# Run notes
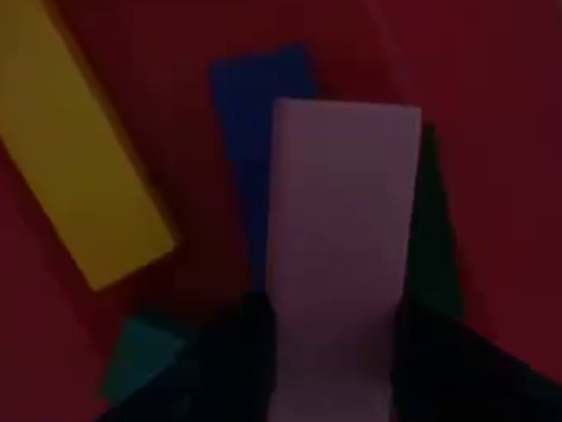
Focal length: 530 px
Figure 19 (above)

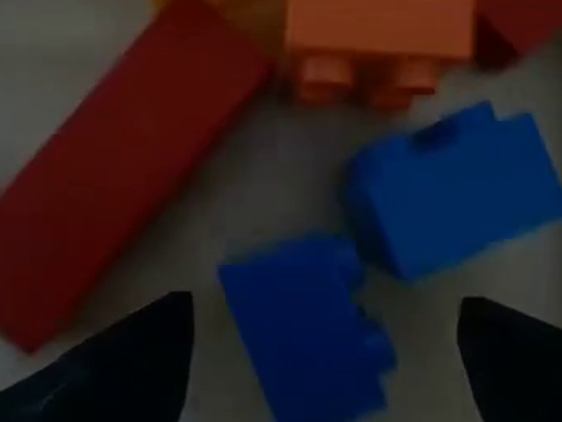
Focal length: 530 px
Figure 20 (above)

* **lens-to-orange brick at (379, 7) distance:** 96 millimeters.
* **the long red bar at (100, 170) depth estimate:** 109 millimeters.
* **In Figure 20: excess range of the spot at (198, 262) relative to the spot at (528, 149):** 25 millimeters.
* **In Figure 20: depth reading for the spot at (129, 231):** 107 millimeters.
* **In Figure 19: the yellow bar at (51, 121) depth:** 126 millimeters.
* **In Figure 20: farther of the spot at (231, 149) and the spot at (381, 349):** The spot at (231, 149).
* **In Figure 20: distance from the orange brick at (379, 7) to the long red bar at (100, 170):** 63 millimeters.
